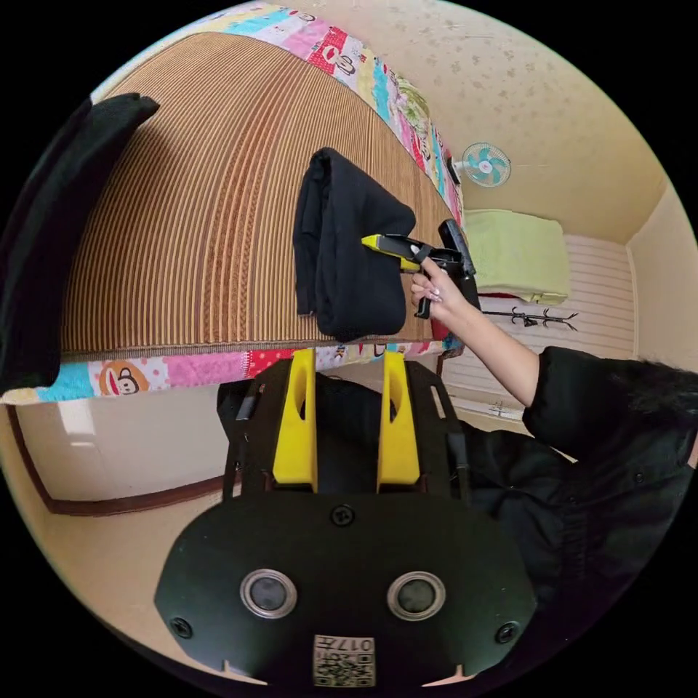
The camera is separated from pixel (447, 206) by 0.952 metres.
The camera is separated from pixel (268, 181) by 0.260 metres.
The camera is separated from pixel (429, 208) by 0.754 metres.
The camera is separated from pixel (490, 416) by 1.861 metres.
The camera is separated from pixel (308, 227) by 0.310 metres.
